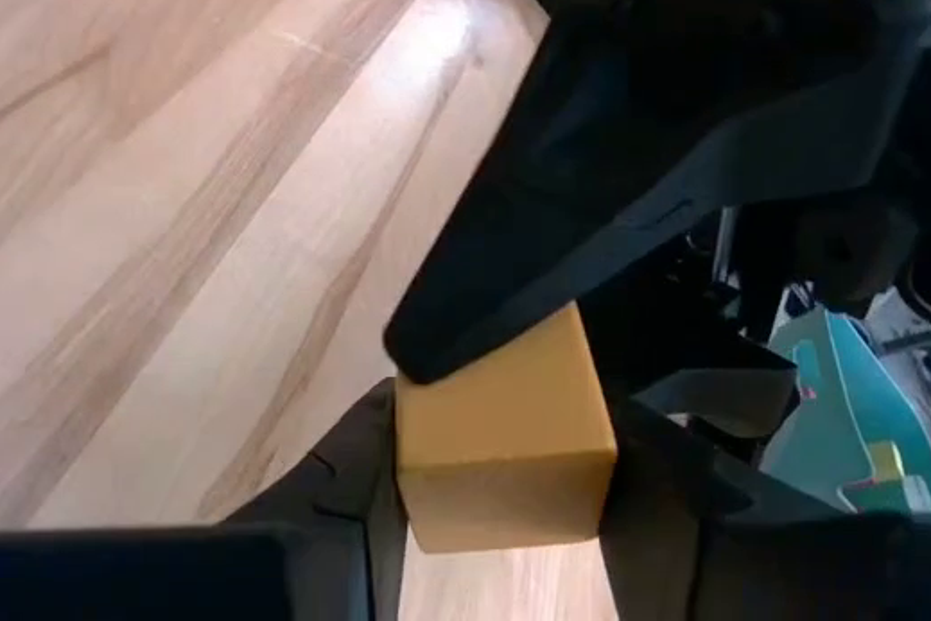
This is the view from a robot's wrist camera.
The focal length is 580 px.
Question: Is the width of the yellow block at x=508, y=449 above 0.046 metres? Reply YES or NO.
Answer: NO

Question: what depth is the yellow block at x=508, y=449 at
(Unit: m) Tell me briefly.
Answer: The distance from the camera to the yellow block at x=508, y=449 is 0.080 metres.

